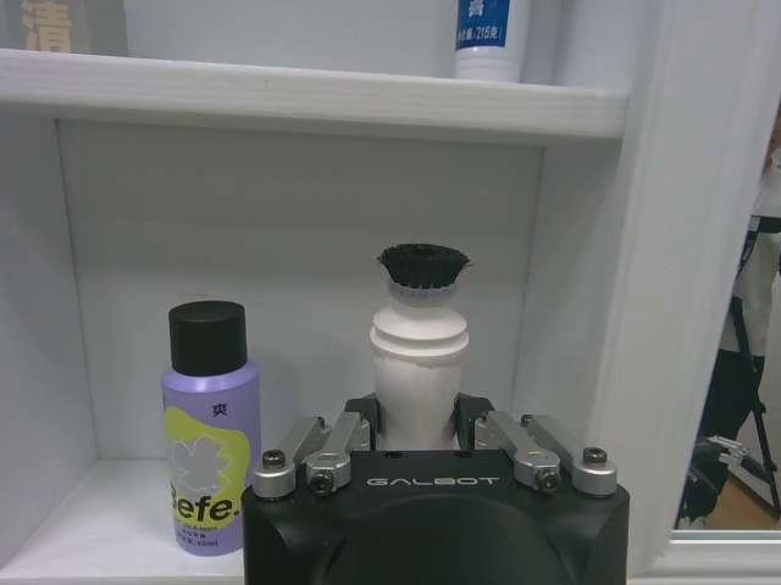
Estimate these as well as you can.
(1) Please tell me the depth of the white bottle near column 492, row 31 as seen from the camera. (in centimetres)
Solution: 22.5cm.
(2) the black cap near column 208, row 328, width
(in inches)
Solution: 1.3in.
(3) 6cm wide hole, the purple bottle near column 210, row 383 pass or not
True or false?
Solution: True.
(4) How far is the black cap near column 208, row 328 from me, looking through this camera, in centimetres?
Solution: 21.4cm.
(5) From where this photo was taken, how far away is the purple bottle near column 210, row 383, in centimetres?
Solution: 21.7cm.
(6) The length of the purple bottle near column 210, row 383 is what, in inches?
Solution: 4.9in.
